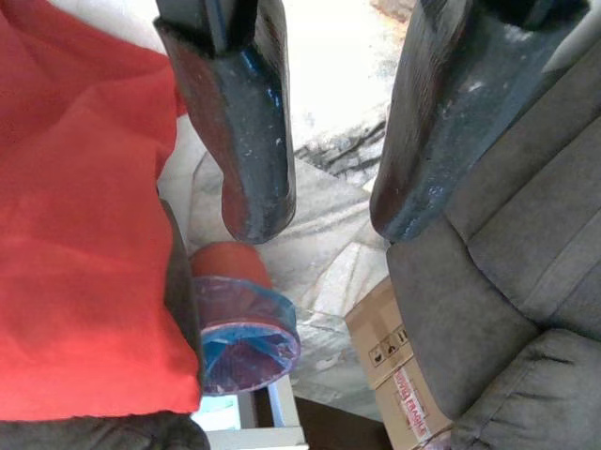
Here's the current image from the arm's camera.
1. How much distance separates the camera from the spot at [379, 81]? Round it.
Depth: 0.70 m.
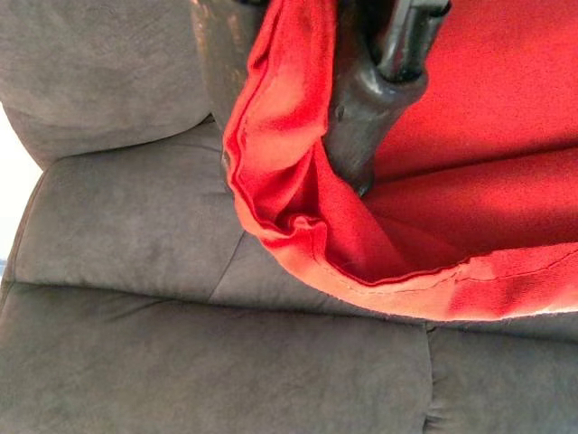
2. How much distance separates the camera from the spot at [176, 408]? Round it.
Depth: 0.46 m.
